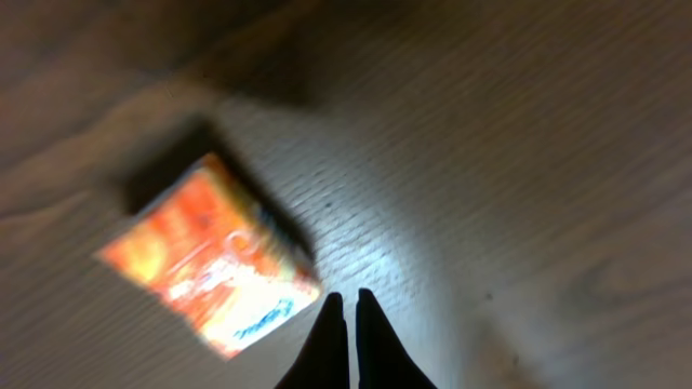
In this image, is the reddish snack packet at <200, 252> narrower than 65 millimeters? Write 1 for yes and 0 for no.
1

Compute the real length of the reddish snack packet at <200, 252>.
Approx. 72 millimeters.

